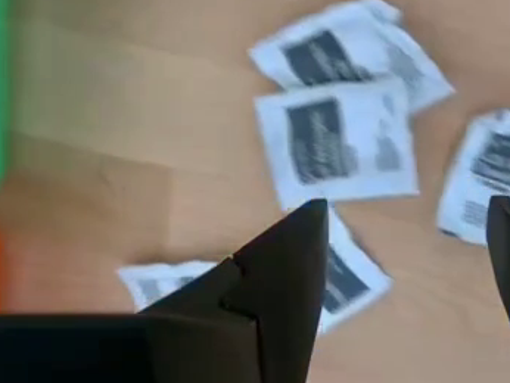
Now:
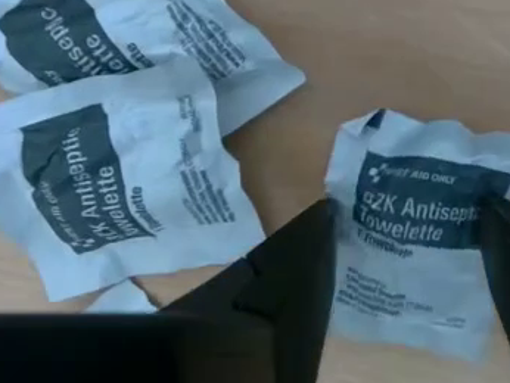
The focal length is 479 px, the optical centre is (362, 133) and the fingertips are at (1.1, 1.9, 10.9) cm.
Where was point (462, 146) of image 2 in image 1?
out of view
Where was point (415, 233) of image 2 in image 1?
out of view
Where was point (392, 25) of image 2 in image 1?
[507, 63]
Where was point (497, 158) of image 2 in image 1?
out of view
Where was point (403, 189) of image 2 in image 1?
out of view
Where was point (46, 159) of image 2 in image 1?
[300, 127]
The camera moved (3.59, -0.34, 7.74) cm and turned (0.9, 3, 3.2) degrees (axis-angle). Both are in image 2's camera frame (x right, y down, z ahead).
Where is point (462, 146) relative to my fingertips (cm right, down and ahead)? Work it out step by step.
In image 1: out of view, so can't triangulate
Depth by eye ~ 9.7 cm
Right of the camera = (x - centre x) * depth / focal length = (462 - 362) * 9.7 / 479 = 2.0 cm
Down from the camera = (y - centre y) * depth / focal length = (146 - 133) * 9.7 / 479 = 0.3 cm
Offset = (right, down, depth) - fingertips = (2.0, 0.3, 9.7) - (1.1, 1.9, 10.9) = (0.9, -1.6, -1.2) cm
Between the fingers? no
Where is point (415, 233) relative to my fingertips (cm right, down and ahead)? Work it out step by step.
In image 1: out of view, so can't triangulate
Depth by eye ~ 10.1 cm
Right of the camera = (x - centre x) * depth / focal length = (415 - 362) * 10.1 / 479 = 1.1 cm
Down from the camera = (y - centre y) * depth / focal length = (233 - 133) * 10.1 / 479 = 2.1 cm
Offset = (right, down, depth) - fingertips = (1.1, 2.1, 10.1) - (1.1, 1.9, 10.9) = (0.0, 0.2, -0.8) cm
Between the fingers? yes
